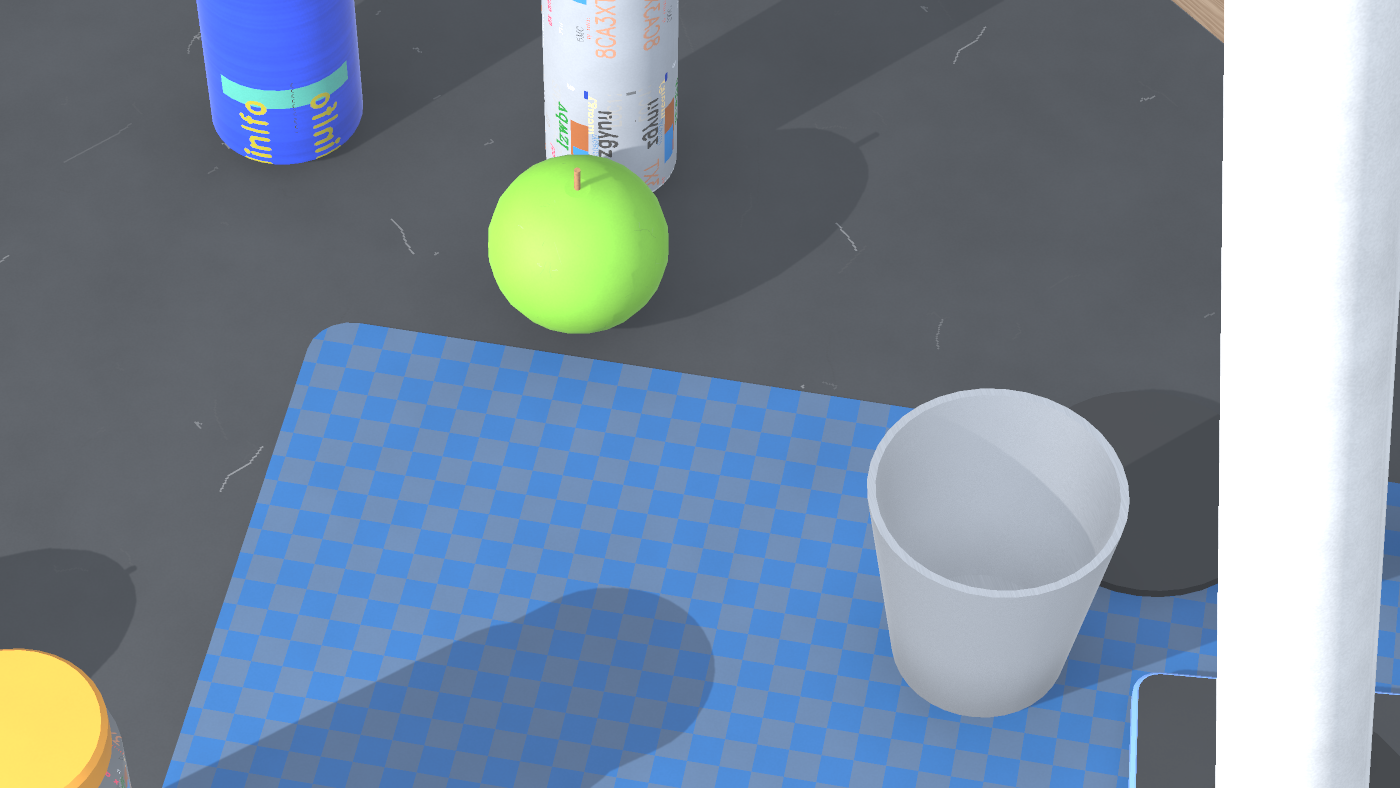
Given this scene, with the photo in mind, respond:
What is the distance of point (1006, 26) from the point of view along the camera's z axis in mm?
1522

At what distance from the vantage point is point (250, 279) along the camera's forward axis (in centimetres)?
142.9

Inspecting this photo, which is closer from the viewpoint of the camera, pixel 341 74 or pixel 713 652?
pixel 713 652

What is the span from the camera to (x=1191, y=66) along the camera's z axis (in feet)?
4.950

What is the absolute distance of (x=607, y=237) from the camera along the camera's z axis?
53.82 inches

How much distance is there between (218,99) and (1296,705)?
0.603 meters

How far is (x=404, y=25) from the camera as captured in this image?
1.518 meters

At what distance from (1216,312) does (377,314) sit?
0.330 metres

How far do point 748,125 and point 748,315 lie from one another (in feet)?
0.334

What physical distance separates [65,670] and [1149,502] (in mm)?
428

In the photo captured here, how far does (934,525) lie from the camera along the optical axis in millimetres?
1314

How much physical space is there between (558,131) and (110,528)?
0.240 metres

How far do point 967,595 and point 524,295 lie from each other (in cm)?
24.5

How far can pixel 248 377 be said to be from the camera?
1398 millimetres

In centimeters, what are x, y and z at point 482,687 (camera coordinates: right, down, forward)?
(-7.9, 10.6, 130.8)

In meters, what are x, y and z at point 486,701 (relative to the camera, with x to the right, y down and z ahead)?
(-0.077, 0.111, 1.305)

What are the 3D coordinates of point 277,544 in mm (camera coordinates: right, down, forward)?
(-158, 56, 1347)

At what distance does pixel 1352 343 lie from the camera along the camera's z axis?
2.969ft

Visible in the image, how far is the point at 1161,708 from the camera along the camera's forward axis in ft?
4.255
